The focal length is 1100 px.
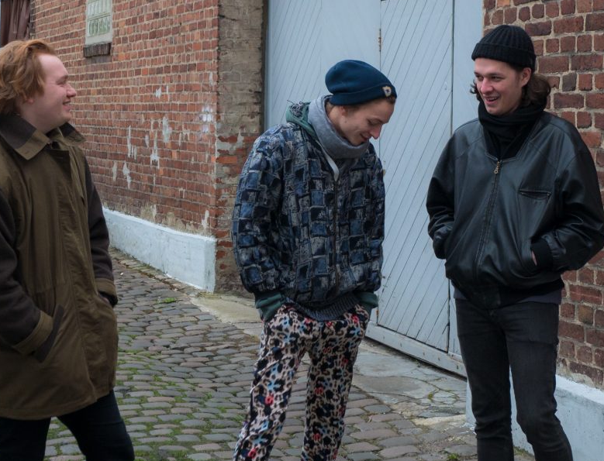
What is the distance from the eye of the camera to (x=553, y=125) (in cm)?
385

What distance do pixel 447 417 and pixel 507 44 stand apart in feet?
9.25

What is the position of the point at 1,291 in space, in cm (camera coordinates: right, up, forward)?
(-87, -18, 319)

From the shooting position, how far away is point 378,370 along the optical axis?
7.16 meters

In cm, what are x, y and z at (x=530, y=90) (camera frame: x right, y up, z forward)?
(81, 50, 387)

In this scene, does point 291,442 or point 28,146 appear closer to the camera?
point 28,146

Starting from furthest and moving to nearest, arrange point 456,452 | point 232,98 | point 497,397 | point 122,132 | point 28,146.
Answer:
point 122,132, point 232,98, point 456,452, point 497,397, point 28,146

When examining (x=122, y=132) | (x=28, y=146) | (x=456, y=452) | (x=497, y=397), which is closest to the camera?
(x=28, y=146)

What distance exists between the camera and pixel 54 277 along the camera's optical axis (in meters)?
3.37

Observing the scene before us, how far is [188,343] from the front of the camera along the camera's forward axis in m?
7.89

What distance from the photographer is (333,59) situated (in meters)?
8.34

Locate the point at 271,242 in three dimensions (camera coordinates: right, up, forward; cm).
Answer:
(-11, -4, 395)

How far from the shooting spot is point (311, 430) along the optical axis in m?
4.27

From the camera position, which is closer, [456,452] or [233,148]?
[456,452]

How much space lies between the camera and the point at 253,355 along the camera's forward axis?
24.9 feet

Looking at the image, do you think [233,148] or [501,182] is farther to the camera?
[233,148]

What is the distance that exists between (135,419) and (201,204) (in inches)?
162

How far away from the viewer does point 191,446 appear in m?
5.54

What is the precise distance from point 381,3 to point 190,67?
9.09 ft

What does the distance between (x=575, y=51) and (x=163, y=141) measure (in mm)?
6117

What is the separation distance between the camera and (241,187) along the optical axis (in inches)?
154

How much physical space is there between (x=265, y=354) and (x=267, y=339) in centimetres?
6

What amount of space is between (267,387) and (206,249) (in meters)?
5.81
